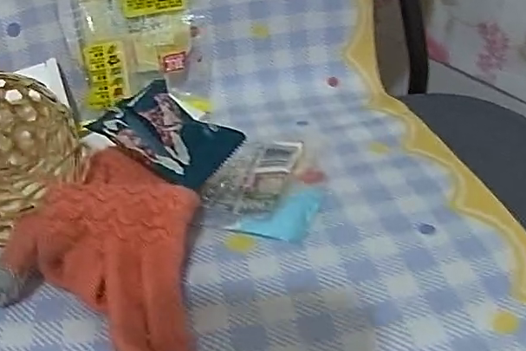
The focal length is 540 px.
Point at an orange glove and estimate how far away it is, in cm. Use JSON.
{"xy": [107, 241], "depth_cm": 23.3}
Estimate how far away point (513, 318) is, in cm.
22.0
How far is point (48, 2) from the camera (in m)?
0.364
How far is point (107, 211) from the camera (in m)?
0.237
